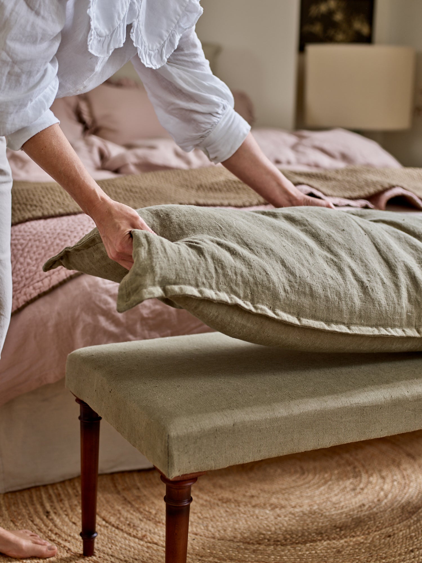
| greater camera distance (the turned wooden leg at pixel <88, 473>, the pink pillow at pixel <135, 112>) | pink pillow |
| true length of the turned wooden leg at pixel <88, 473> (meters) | 0.297 |
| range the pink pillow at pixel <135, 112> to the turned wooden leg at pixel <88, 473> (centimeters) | 199.8 |
